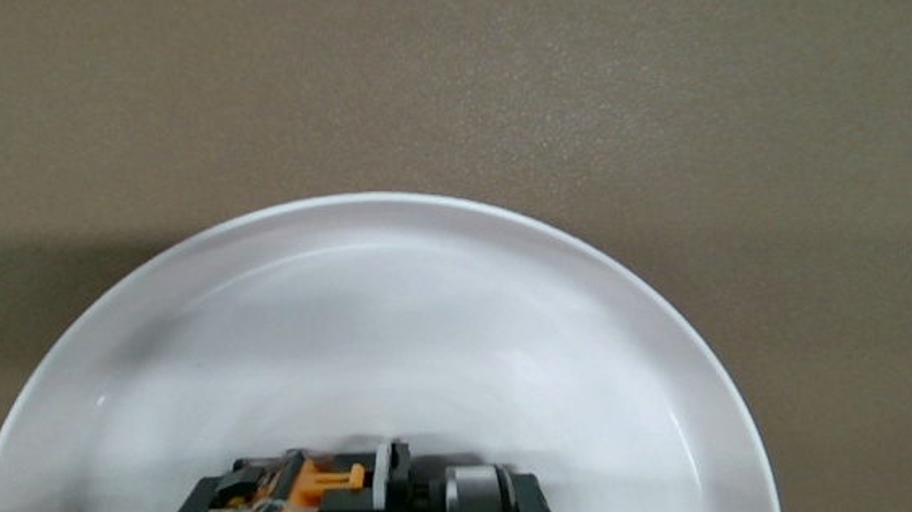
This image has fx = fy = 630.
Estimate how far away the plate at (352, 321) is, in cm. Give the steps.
True size ≈ 15.9 cm
Edges: (21, 393), (740, 399)
Apparent size = √((740 − 21)² + (399 − 393)²) = 719 px
Distance = focal length × true size ÷ apparent size = 630 × 15.9 ÷ 719 = 13.9 cm
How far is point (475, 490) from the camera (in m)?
0.135
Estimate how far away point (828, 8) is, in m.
0.150
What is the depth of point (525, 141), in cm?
15.0
